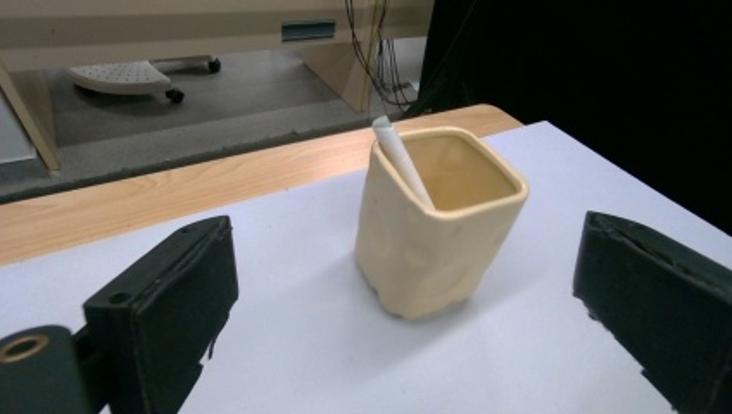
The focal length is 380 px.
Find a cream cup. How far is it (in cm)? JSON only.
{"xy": [437, 228], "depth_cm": 20.0}
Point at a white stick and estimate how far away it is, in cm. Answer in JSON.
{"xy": [401, 161], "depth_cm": 23.4}
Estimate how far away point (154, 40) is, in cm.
114.8
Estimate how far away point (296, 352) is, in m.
0.24
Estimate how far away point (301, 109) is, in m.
1.72
